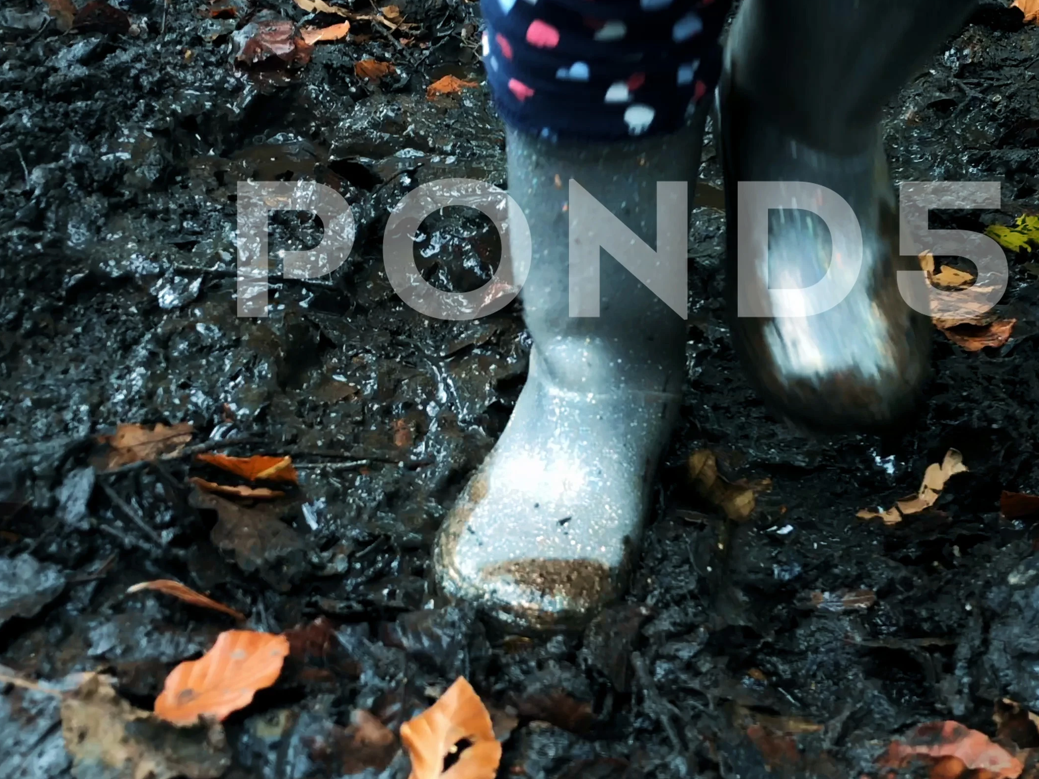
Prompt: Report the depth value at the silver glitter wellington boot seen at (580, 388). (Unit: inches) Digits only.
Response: 22.6

